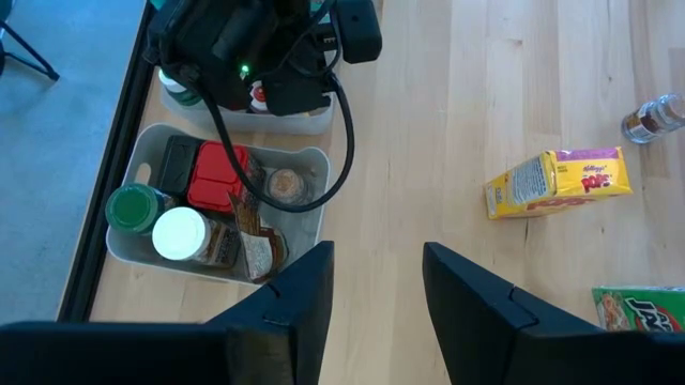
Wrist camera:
forward distance from the fingertips along the gripper's axis to the red box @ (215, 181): 0.22 metres
the red box side relative to gripper (left/right): left
the small jar @ (657, 119) gripper-relative location: 0.34 metres right, then 0.01 metres up, then 0.30 metres forward
